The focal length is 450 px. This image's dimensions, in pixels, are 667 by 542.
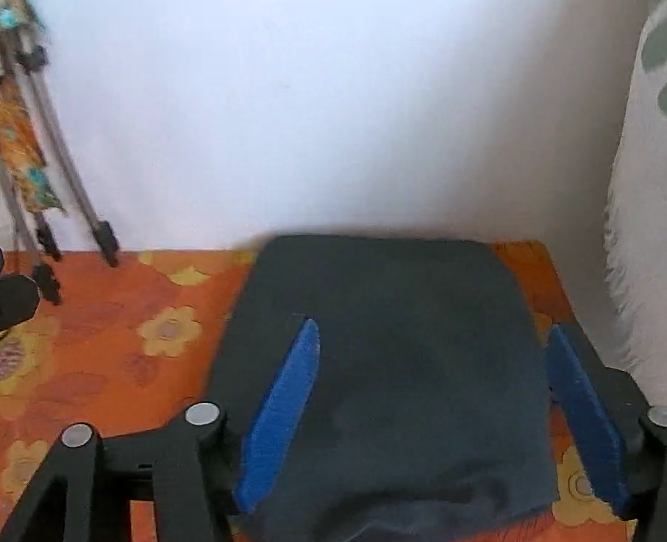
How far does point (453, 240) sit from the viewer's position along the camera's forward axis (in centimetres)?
46.0

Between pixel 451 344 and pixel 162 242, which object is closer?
pixel 451 344

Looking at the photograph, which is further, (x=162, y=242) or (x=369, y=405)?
(x=162, y=242)

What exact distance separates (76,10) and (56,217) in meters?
0.248

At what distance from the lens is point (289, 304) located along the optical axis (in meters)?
0.388

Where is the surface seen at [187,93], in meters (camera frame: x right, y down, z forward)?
(-0.142, -0.158, 0.383)

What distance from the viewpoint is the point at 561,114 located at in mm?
366

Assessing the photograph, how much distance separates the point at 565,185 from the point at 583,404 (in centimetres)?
39.6

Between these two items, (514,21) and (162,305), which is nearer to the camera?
(514,21)

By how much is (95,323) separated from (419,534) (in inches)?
14.82

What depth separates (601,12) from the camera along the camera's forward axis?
0.297 m

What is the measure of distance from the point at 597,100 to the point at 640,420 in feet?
1.301

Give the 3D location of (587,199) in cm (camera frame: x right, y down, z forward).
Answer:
(26.5, -7.2, 41.5)

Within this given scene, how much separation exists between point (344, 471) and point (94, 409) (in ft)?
0.781

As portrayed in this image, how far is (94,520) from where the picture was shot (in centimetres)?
5.5

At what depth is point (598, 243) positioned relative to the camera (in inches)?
17.57

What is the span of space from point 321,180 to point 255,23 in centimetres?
16.2

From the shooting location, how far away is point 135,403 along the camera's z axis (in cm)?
36.3

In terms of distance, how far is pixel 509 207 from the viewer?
430 mm

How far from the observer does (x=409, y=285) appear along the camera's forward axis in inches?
14.77

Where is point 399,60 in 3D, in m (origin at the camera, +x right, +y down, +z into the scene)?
(0.052, -0.180, 0.356)
